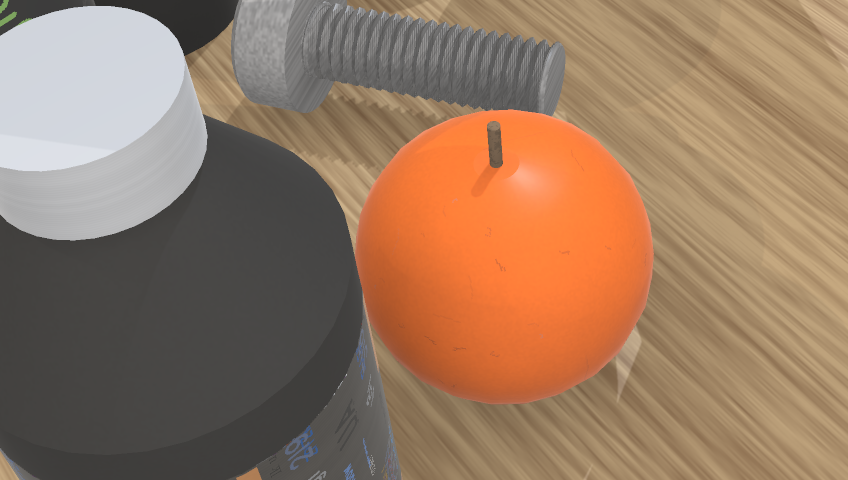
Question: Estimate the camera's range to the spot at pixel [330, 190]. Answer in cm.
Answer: 20.0 cm.

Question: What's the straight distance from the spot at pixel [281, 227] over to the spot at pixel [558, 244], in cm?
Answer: 7.2 cm.

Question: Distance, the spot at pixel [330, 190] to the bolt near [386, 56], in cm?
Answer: 12.2 cm.

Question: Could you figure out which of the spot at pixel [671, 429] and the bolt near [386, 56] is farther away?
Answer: The bolt near [386, 56].

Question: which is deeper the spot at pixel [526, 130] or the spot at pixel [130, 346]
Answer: The spot at pixel [526, 130].

